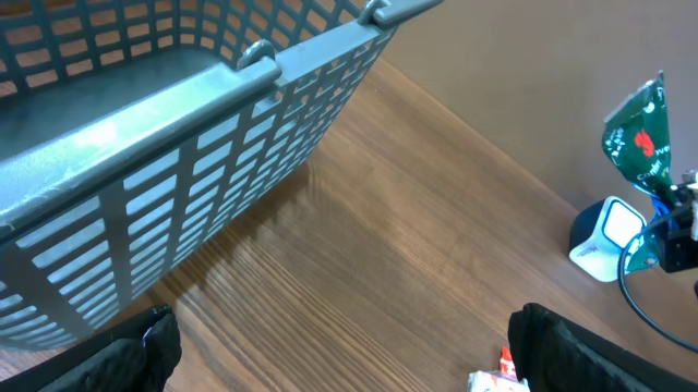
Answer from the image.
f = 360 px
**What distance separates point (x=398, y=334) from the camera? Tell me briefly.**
The camera is separated from point (x=398, y=334) by 40.9 centimeters.

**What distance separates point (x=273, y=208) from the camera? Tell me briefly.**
The camera is separated from point (x=273, y=208) by 43.6 centimeters.

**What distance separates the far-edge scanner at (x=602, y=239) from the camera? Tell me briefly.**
The camera is separated from the far-edge scanner at (x=602, y=239) by 57.5 centimeters.

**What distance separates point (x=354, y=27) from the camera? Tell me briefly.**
The camera is separated from point (x=354, y=27) by 19.8 centimeters.

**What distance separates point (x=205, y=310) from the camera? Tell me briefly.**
The camera is separated from point (x=205, y=310) by 34.3 centimeters.

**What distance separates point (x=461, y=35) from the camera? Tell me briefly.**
The camera is separated from point (x=461, y=35) by 63.9 centimeters.

